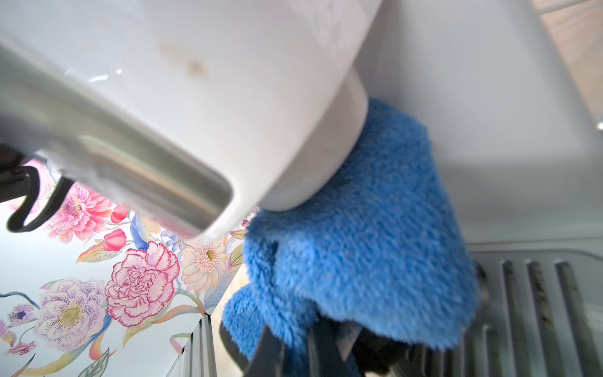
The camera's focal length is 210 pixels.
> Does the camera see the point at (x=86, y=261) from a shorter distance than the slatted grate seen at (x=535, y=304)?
No.
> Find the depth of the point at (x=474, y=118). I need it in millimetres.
75 millimetres.
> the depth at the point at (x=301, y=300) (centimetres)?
6.4 centimetres.
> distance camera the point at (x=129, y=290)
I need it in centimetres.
45.7 centimetres.
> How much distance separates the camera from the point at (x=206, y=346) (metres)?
0.385 metres.
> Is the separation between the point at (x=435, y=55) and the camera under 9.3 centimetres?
Yes.
